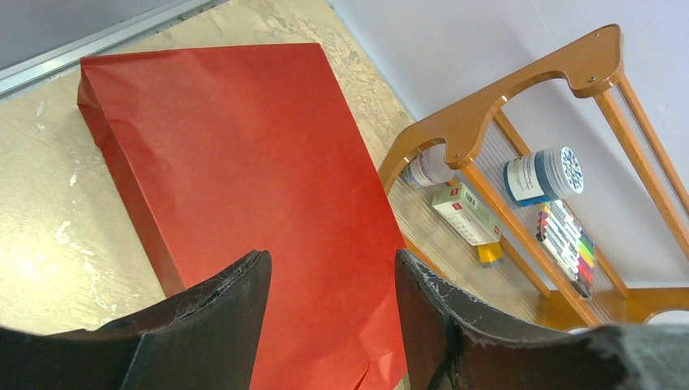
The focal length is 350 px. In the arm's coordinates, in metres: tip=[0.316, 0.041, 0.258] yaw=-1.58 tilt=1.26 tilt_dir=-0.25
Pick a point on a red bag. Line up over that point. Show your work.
Red bag: pixel (221, 122)
Where the gripper would land: (212, 283)
Error right in the image ≈ -0.011 m (as if seen from straight overhead; perspective puts the point's pixel right of the landing spot)
Error up in the image ≈ 0.138 m
Image right, in the arm's axes = (cos(yaw), sin(yaw)) = (cos(-1.58), sin(-1.58)) = (-0.009, -1.000)
Image up, in the arm's axes = (-sin(yaw), cos(yaw)) = (1.000, -0.009)
Move = error right × image right + error up × image up = -0.011 × (-0.009, -1.000) + 0.138 × (1.000, -0.009) = (0.138, 0.010) m
New position = tip + move = (0.316, 0.041) + (0.138, 0.010) = (0.454, 0.051) m
Distance to move = √(0.138² + 0.010²) = 0.138 m
Lined up to begin with (within 0.02 m)? 0.138 ≥ 0.02, so no
